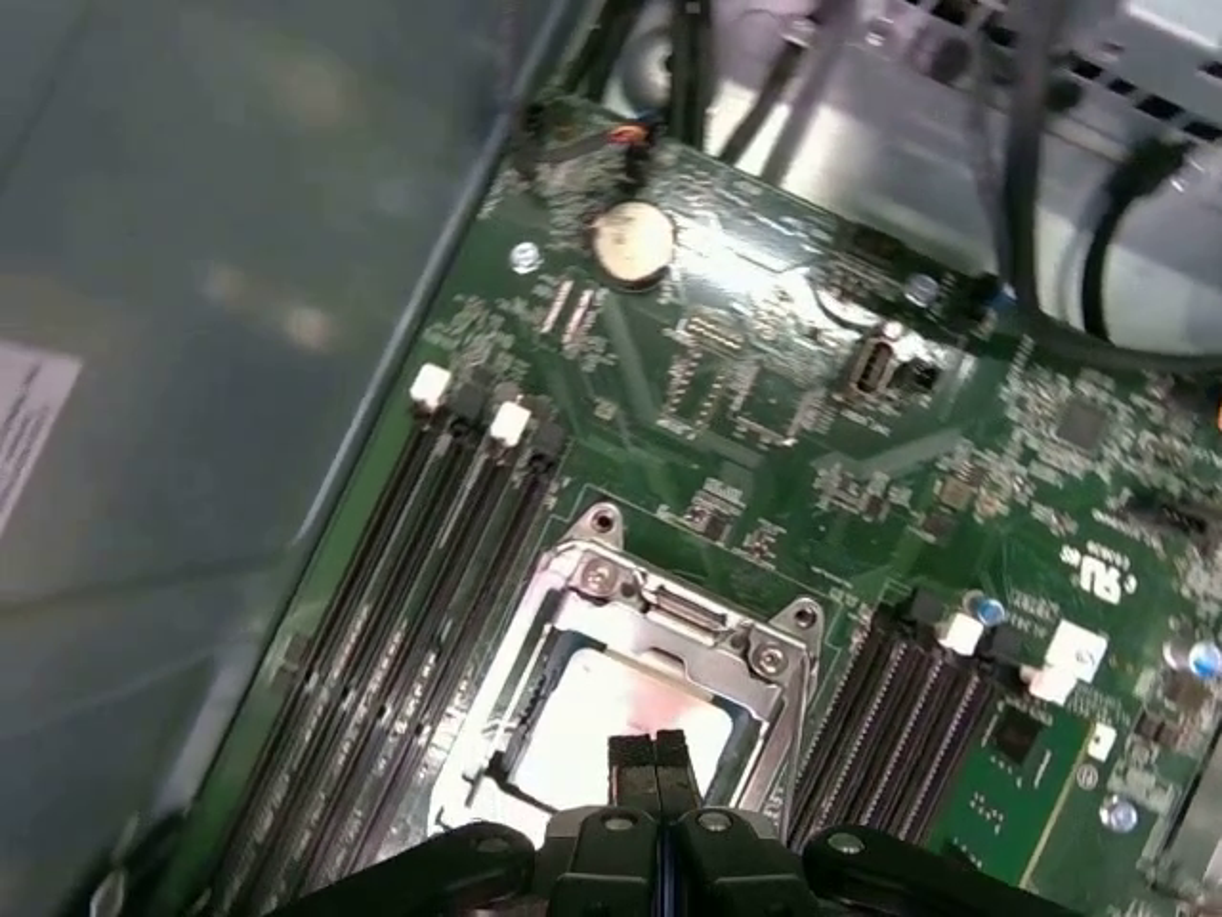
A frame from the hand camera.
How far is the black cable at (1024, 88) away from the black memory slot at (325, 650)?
19.1 centimeters.
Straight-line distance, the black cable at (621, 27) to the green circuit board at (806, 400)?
11.6 centimeters.
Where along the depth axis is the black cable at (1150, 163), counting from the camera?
20.1 centimeters.
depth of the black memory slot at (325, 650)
18.8 centimeters.
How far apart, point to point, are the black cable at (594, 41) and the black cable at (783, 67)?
5.3 centimeters.
